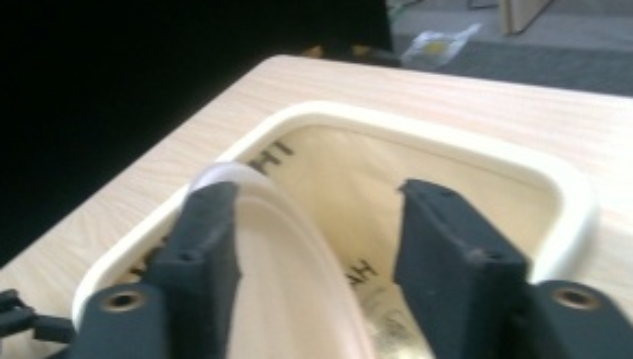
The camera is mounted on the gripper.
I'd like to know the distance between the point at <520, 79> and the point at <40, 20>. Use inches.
52.5 in
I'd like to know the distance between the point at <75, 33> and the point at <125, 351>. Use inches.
46.8 in
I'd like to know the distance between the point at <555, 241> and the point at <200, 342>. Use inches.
4.5 in
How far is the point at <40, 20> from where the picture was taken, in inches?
39.5 in
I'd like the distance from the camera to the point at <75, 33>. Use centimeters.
105.7 cm
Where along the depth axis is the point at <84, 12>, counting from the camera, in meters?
1.058 m
